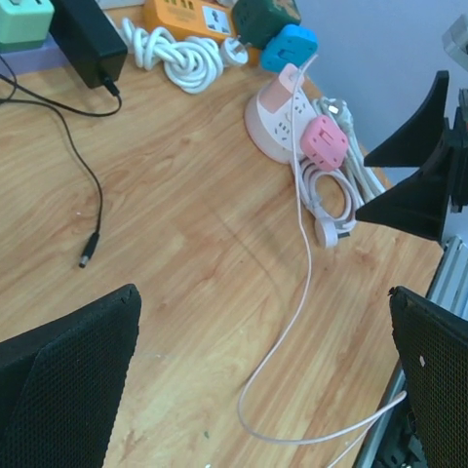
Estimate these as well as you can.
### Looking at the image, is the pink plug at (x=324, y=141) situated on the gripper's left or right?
Right

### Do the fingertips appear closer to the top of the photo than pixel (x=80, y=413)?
Yes

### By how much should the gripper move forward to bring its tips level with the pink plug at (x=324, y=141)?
34.3 cm

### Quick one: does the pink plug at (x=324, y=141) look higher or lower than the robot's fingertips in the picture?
Higher

